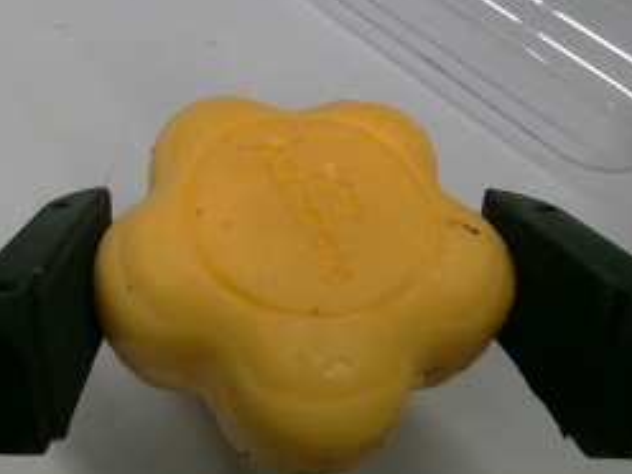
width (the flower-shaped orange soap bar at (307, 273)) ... 54 mm
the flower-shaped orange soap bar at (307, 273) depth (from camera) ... 69 mm
